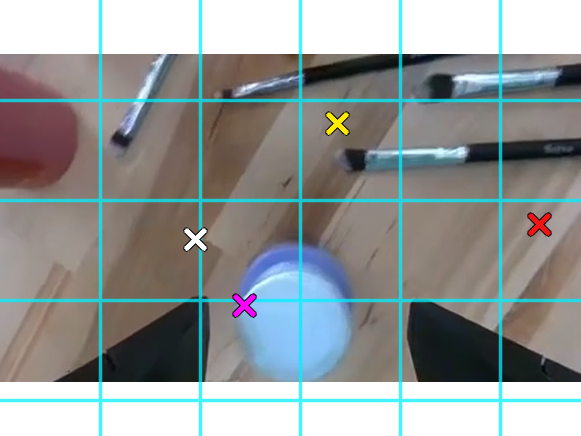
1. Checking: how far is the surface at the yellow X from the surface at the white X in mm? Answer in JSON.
{"value_mm": 82}
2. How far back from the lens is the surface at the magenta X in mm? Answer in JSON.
{"value_mm": 104}
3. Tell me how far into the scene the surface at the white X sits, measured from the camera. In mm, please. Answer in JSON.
{"value_mm": 202}
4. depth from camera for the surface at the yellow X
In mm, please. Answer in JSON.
{"value_mm": 197}
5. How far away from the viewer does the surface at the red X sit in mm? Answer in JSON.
{"value_mm": 195}
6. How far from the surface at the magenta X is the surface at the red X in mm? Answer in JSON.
{"value_mm": 150}
